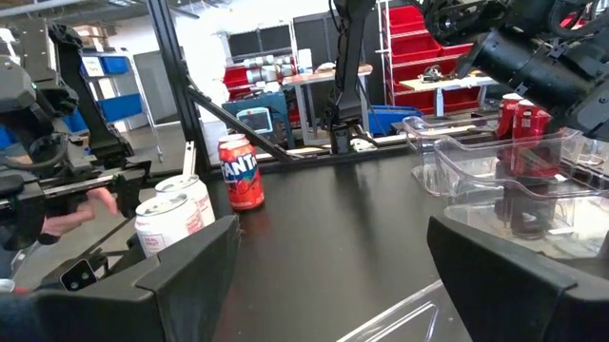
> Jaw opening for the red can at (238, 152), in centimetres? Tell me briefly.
Something like 6.3 centimetres.
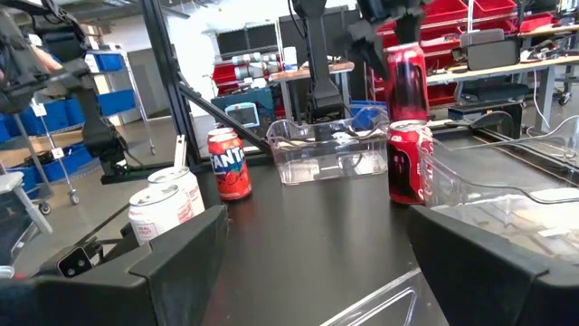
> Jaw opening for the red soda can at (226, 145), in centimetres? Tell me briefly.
Something like 6.3 centimetres.
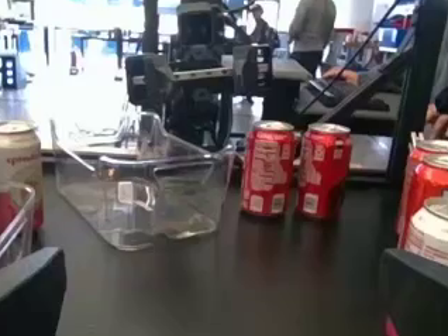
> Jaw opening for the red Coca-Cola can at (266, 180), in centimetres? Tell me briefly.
Something like 6.0 centimetres.
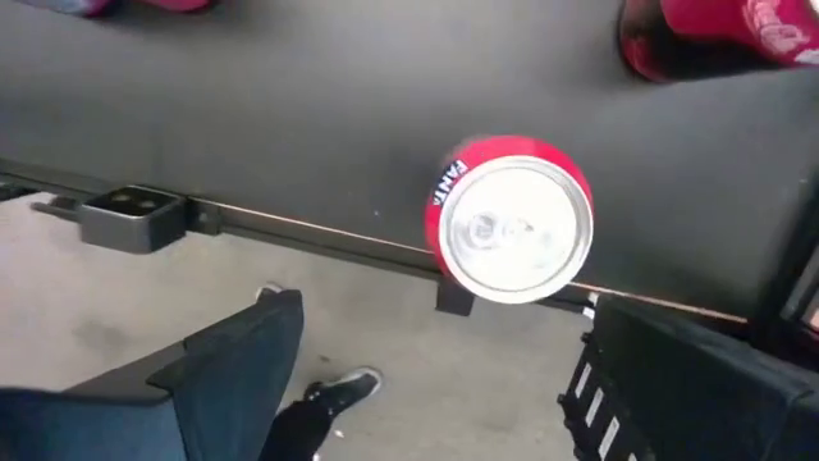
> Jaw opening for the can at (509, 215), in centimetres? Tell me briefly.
Something like 6.2 centimetres.
